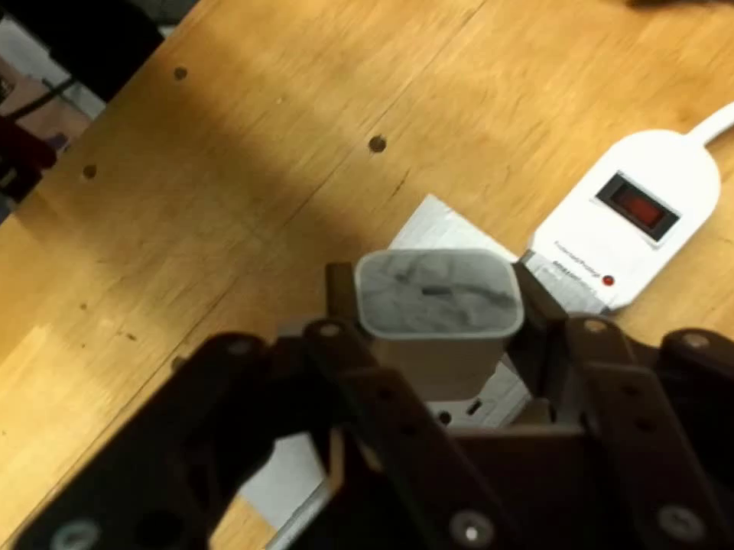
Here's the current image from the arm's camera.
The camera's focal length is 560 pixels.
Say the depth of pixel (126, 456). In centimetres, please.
Approximately 8.3 centimetres

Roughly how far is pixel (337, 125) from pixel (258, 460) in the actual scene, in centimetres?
Approximately 23.0 centimetres

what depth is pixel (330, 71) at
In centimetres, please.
Approximately 32.4 centimetres

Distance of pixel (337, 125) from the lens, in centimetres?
Approximately 31.5 centimetres

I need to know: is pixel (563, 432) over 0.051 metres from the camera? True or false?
True

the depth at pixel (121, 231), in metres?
Approximately 0.324 metres

